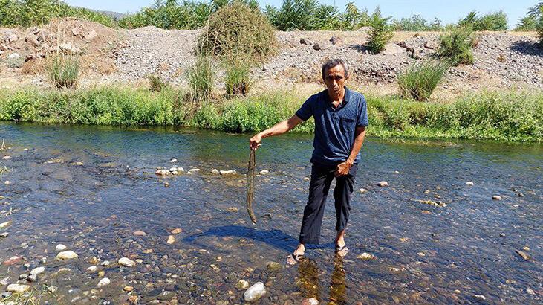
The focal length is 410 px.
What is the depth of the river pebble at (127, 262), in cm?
468.0
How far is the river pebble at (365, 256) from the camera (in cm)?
503.9
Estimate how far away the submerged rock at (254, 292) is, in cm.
413.7
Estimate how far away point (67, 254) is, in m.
4.766
